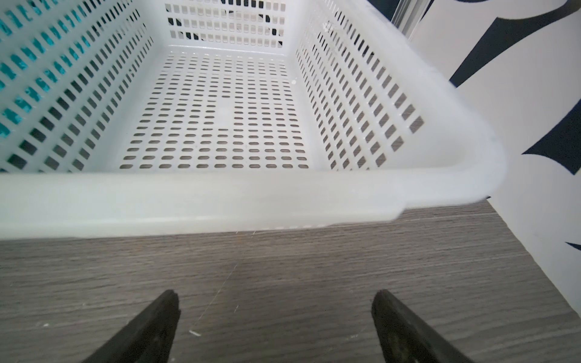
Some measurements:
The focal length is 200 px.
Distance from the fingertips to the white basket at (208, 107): 20 cm.
